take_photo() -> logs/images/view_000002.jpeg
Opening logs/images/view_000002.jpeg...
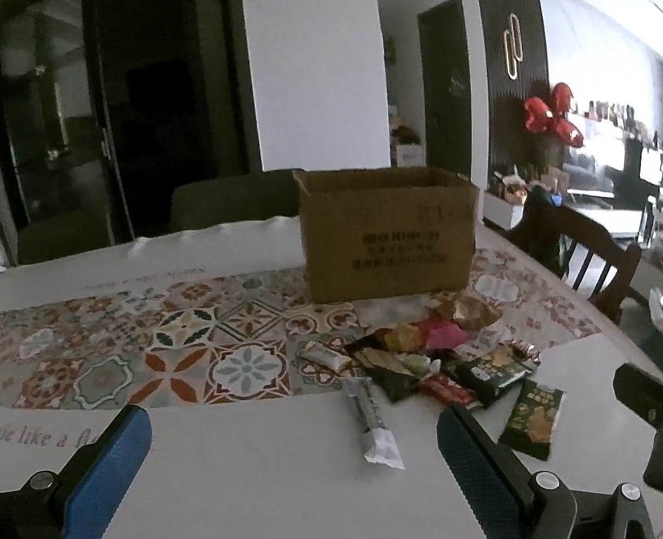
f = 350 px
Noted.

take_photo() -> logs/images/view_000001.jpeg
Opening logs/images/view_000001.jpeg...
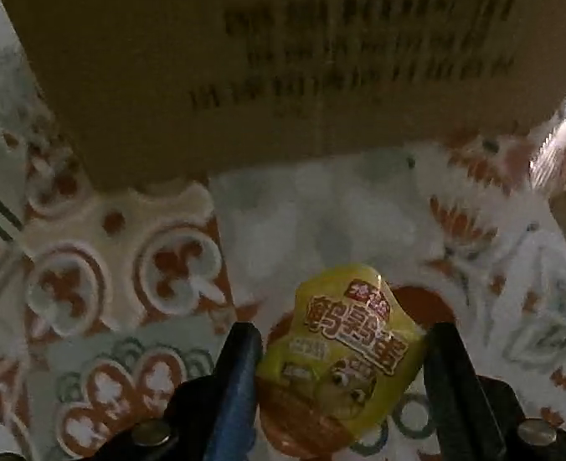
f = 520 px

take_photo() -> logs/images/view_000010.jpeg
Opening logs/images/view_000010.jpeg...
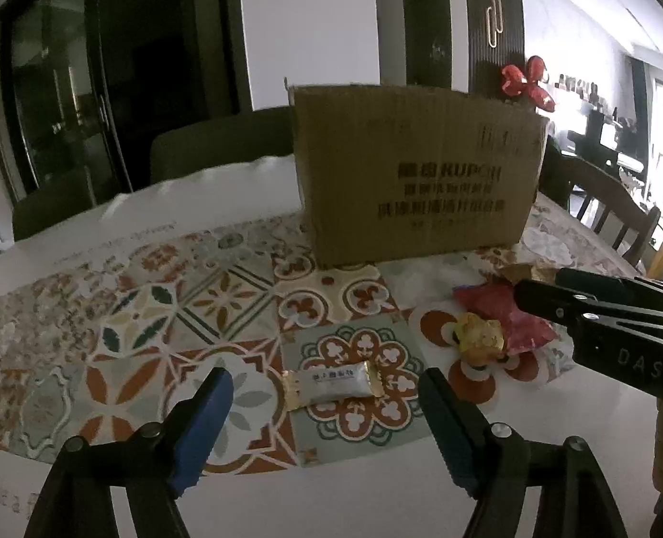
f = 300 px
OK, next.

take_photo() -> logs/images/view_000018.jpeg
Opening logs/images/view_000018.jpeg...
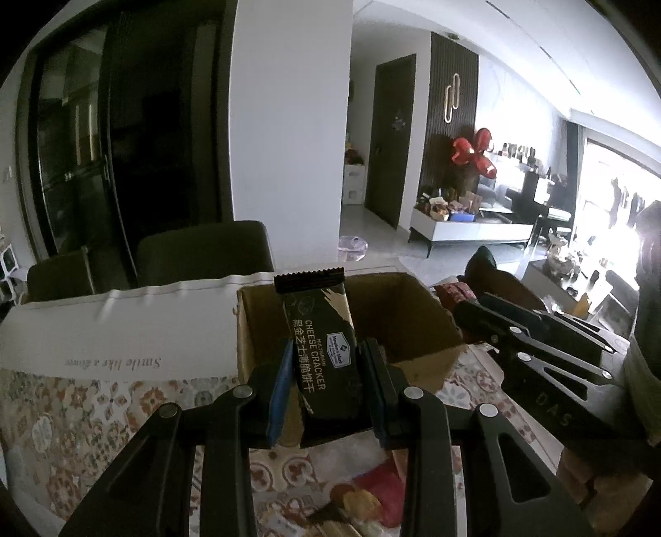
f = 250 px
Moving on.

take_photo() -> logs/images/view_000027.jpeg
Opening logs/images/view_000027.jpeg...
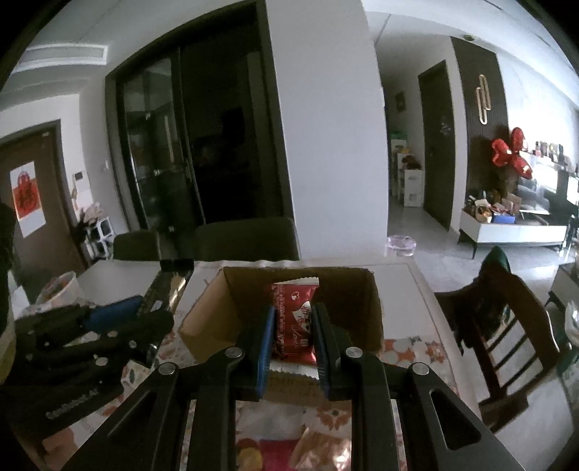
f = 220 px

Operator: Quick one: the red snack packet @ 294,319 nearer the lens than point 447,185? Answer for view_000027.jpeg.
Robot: Yes
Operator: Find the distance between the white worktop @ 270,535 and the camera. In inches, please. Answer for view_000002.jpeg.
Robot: 7.4 inches or so.
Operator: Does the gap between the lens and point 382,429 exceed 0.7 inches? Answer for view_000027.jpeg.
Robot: Yes
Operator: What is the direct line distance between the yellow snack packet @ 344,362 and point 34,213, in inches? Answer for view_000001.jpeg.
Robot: Looks like 6.9 inches.
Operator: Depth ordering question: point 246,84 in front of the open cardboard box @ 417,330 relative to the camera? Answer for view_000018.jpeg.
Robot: No
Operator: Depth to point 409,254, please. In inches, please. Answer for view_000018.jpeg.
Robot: Close to 94.2 inches.
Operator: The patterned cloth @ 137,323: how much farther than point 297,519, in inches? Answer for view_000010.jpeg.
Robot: That's about 4.5 inches.
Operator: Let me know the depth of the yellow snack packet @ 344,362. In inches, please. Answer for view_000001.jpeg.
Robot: About 4.4 inches from the camera.
